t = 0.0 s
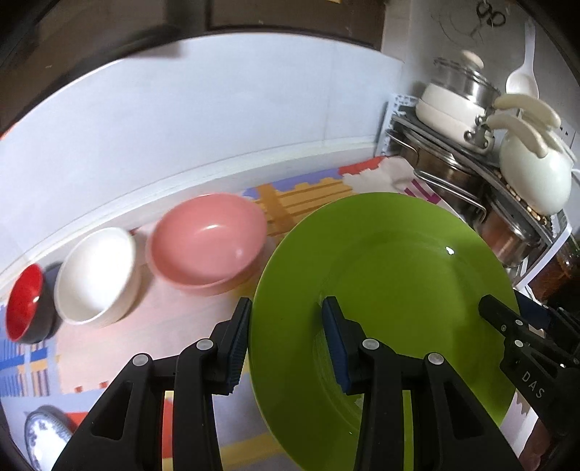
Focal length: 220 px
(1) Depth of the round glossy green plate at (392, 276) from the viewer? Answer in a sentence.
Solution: In camera coordinates, the round glossy green plate at (392, 276) has a depth of 144 mm.
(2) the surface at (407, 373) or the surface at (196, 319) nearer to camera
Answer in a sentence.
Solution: Between the surface at (407, 373) and the surface at (196, 319), the one that comes first in depth is the surface at (407, 373).
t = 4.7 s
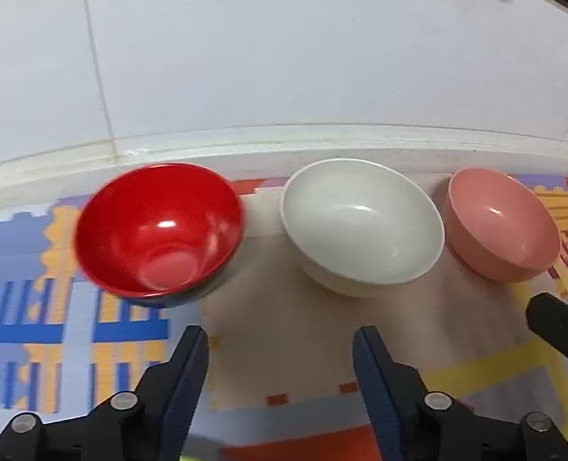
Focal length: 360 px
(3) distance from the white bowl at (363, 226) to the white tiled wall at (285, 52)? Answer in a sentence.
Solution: The 3D distance between the white bowl at (363, 226) and the white tiled wall at (285, 52) comes to 165 mm.
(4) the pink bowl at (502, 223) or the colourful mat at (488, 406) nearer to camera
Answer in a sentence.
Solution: Measured from the camera, the closer of the pink bowl at (502, 223) and the colourful mat at (488, 406) is the colourful mat.
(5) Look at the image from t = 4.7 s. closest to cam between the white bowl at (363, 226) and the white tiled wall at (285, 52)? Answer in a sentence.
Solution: Of the white bowl at (363, 226) and the white tiled wall at (285, 52), the lower depth value goes to the white tiled wall.
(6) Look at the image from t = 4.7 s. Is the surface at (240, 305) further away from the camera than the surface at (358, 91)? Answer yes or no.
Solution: No.
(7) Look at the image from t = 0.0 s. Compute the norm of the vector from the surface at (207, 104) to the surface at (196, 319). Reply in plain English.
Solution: Straight-line distance, the surface at (207, 104) to the surface at (196, 319): 250 mm.
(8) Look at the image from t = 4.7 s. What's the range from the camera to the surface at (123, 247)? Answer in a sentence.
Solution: Looking through the camera, the surface at (123, 247) is about 252 mm away.
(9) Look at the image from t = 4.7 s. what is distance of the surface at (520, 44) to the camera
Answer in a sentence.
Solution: The surface at (520, 44) appears at a camera distance of 276 mm.
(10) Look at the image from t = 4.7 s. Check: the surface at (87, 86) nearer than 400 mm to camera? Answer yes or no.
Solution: Yes.
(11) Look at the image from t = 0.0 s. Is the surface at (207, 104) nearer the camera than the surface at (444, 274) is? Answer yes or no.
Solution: No.
